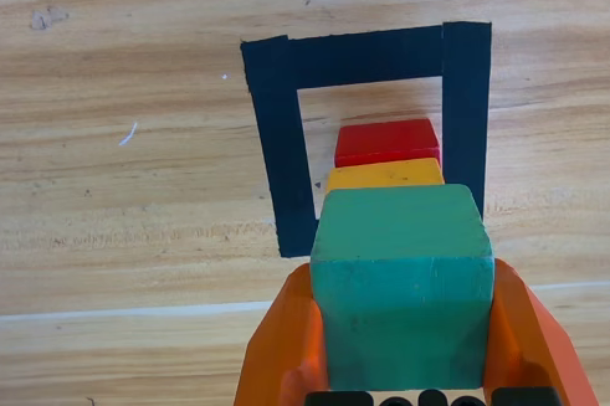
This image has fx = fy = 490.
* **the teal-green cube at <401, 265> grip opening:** 4.2 cm.
